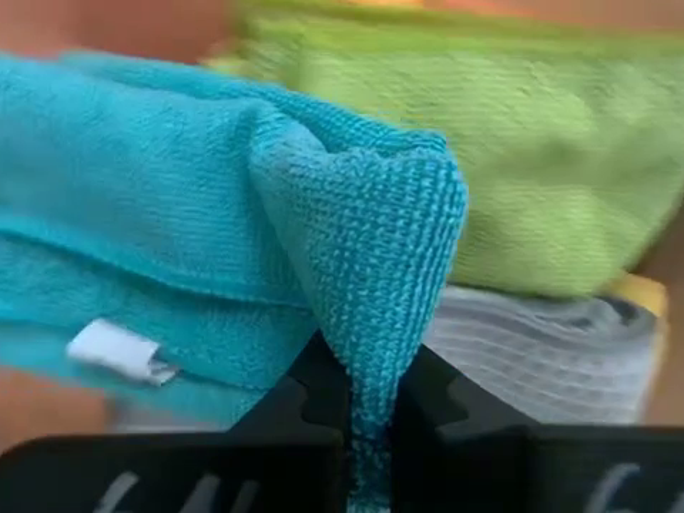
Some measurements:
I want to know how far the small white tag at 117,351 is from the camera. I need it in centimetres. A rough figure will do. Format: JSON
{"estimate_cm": 15}
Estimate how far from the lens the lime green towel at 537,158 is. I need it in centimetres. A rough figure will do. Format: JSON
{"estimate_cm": 15}
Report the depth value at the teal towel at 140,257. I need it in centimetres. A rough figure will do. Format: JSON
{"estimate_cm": 14}
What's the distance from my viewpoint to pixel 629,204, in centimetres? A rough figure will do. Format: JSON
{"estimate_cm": 17}
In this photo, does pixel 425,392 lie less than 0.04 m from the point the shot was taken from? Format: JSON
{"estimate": false}
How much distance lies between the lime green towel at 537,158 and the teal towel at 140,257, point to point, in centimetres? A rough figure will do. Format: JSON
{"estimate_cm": 13}
